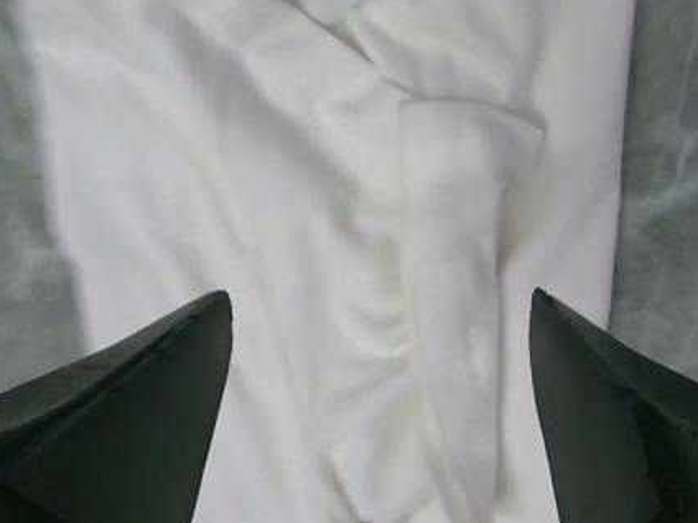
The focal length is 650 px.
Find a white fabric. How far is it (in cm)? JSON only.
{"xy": [330, 84], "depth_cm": 25.7}
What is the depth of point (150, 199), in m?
0.286
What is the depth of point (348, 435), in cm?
29.4
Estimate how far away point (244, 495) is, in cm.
31.5
